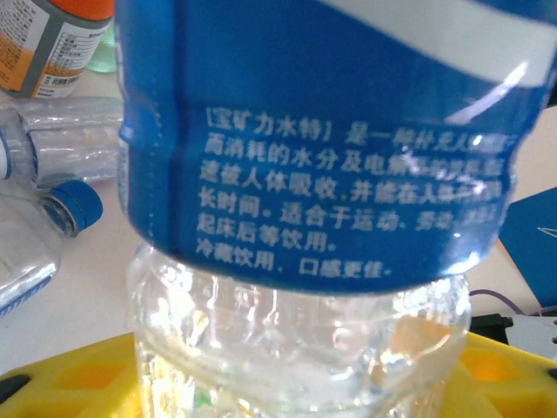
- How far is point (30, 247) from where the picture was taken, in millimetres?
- ~169 millimetres
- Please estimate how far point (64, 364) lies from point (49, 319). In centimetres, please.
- ~16.7 centimetres
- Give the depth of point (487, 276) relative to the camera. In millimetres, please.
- ~646 millimetres
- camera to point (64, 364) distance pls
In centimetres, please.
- ~6.8 centimetres
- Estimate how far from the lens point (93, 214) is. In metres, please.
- ~0.210 metres
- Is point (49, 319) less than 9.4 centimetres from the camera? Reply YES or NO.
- NO
